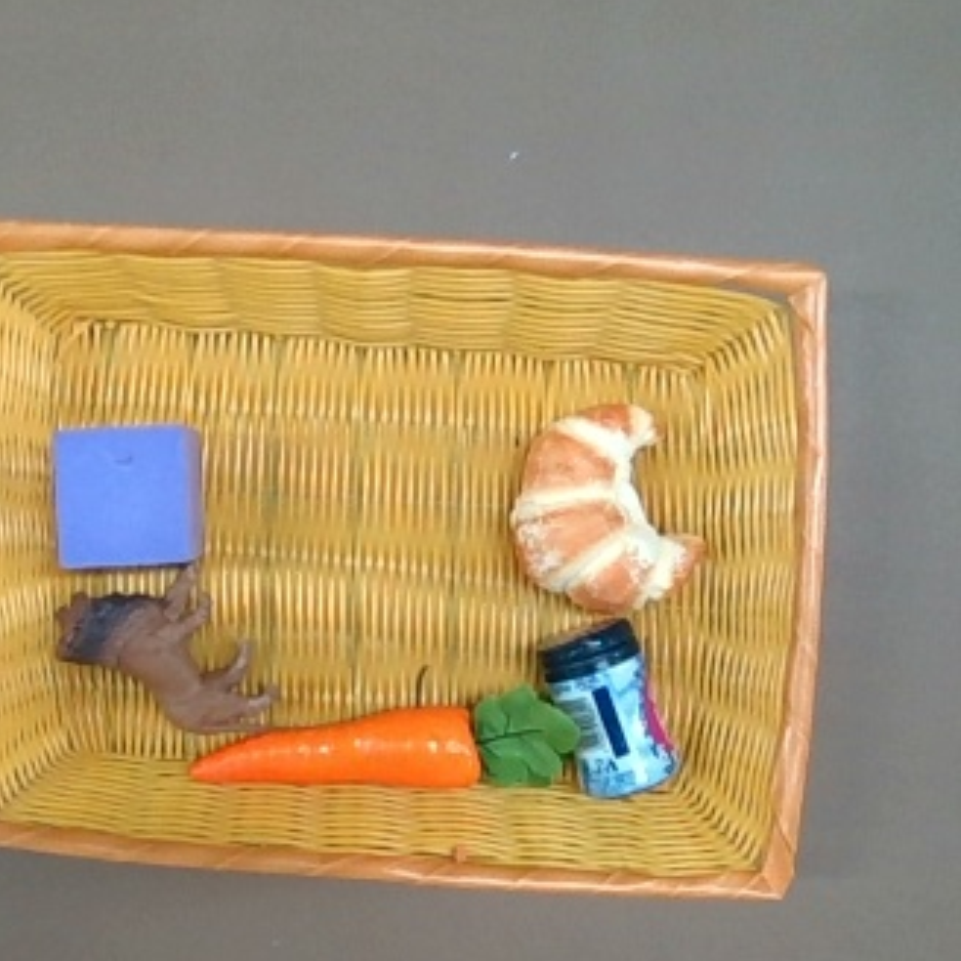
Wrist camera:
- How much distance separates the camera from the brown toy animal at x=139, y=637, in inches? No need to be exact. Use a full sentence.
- Measured from the camera, the brown toy animal at x=139, y=637 is 21 inches away.
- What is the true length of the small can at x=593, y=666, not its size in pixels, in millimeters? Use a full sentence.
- Lengthwise, the small can at x=593, y=666 comes in at around 80 millimeters.
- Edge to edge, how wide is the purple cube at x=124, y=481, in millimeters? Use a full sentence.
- To fit around the purple cube at x=124, y=481, the fingers should spread 64 millimeters.
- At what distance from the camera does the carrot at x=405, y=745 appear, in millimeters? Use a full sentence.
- The carrot at x=405, y=745 has a depth from the camera of 547 millimeters.
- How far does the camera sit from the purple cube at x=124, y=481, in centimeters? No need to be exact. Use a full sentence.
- The purple cube at x=124, y=481 lies at roughly 51 centimeters from the camera.
